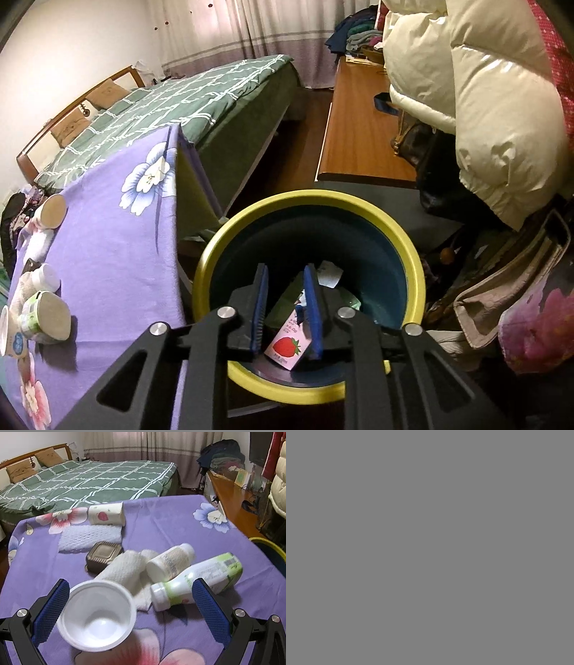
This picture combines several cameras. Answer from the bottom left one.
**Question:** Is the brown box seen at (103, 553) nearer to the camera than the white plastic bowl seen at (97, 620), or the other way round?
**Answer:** white plastic bowl

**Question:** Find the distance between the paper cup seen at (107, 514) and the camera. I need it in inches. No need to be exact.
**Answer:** 13

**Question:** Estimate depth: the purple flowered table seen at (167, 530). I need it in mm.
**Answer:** 371

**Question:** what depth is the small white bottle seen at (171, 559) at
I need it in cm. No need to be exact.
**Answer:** 23

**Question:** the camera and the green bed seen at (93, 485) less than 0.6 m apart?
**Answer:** no

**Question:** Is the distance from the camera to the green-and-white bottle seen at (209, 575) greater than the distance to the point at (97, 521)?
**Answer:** no

